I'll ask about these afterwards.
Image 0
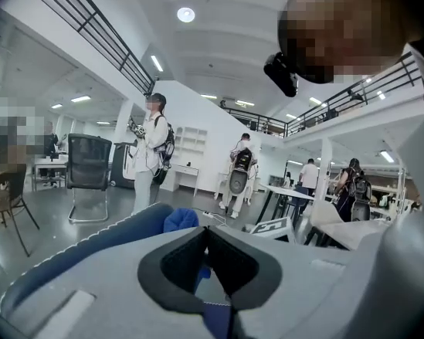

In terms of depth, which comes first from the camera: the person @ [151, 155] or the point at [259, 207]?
person @ [151, 155]
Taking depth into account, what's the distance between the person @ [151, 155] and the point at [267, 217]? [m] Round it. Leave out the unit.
2.6
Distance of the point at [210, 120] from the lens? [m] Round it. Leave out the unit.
3.5
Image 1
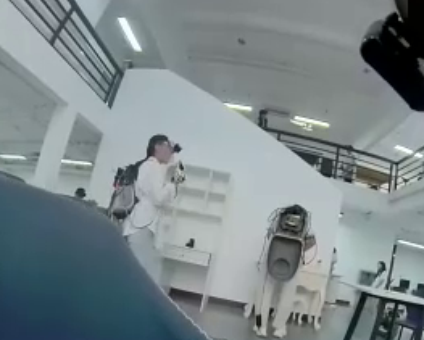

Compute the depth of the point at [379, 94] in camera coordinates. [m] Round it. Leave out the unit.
6.2
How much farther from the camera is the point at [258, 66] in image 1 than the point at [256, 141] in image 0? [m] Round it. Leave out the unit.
3.5
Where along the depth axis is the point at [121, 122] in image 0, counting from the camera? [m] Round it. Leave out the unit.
2.6
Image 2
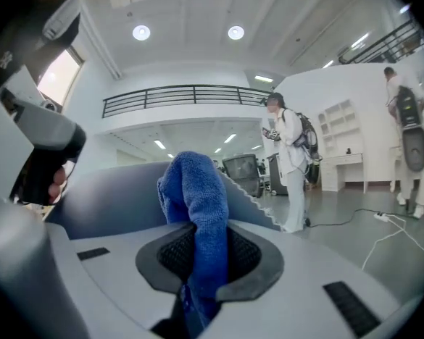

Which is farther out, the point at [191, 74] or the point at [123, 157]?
point at [123, 157]
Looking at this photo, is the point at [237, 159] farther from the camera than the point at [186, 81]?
no
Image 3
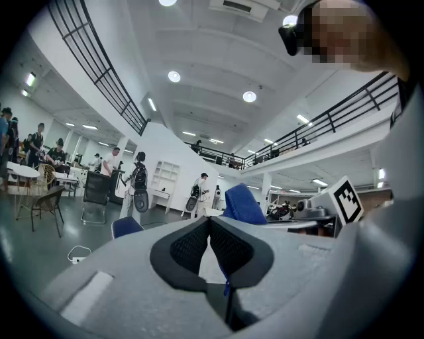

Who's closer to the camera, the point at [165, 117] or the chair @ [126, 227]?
chair @ [126, 227]
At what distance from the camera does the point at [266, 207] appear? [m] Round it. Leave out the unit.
3.4
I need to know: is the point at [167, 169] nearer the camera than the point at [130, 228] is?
no
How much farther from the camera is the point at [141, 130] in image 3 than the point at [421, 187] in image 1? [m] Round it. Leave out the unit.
0.6
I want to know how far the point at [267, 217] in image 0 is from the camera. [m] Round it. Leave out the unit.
2.4
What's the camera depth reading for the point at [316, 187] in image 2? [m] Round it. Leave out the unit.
2.2
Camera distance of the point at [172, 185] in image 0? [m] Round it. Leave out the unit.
3.1
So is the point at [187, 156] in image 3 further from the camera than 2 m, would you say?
yes
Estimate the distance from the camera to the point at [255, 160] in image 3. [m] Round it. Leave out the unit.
5.4
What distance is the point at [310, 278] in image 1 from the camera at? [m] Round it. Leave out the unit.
2.8
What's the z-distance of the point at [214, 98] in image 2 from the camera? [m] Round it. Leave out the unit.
3.2
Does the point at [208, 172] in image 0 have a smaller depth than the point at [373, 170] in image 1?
yes
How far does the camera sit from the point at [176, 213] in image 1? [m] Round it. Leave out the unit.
3.6
